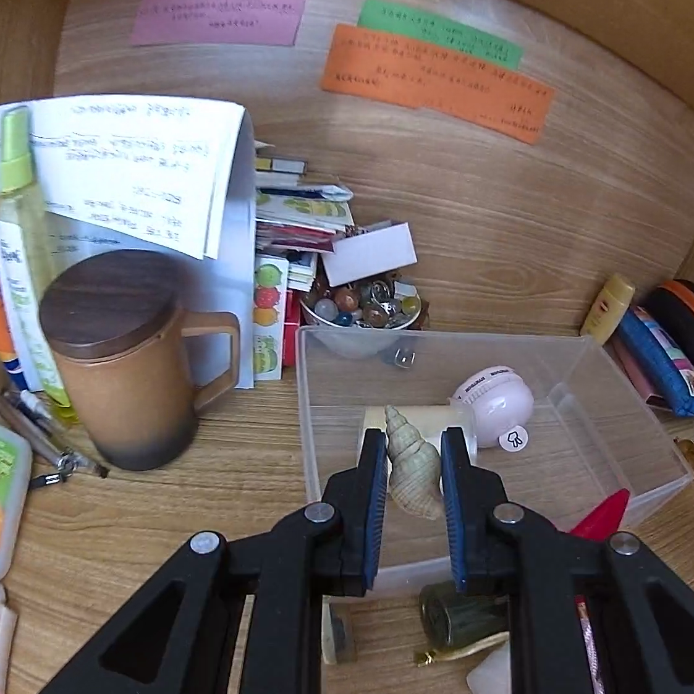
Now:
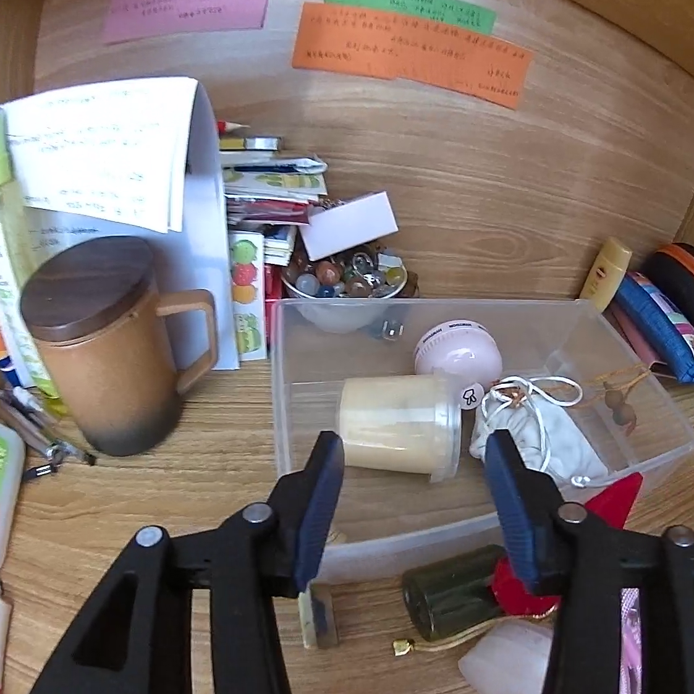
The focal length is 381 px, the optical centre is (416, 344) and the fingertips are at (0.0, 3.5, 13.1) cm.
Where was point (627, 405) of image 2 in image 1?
[624, 437]
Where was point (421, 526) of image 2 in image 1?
[430, 547]
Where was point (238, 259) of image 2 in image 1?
[261, 282]
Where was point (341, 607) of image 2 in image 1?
[358, 624]
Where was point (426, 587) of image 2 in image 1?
[445, 601]
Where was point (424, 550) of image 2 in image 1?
[441, 570]
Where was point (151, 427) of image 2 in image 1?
[167, 443]
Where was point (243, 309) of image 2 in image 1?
[263, 331]
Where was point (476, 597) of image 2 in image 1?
[488, 613]
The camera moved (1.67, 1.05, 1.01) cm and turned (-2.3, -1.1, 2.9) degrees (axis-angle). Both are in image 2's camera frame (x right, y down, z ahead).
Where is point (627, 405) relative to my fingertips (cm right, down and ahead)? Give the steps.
Same point in image 1: (624, 437)
Lens distortion: too large to triangulate
Depth by eye ≈ 26.6 cm
Right of the camera ≈ 16.7 cm
Down from the camera ≈ 4.8 cm
From the fingertips = (right, down, depth) − fingertips = (16.7, 4.8, 26.6) − (0.0, 3.5, 13.1) = (16.7, 1.3, 13.5) cm
Between the fingers? no
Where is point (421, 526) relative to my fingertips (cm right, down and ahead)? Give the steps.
Same point in image 1: (430, 547)
Lens distortion: too large to triangulate
Depth by eye ≈ 21.2 cm
Right of the camera ≈ 0.3 cm
Down from the camera ≈ 11.0 cm
From the fingertips = (right, down, depth) − fingertips = (0.3, 11.0, 21.2) − (0.0, 3.5, 13.1) = (0.3, 7.5, 8.1) cm
Between the fingers? no
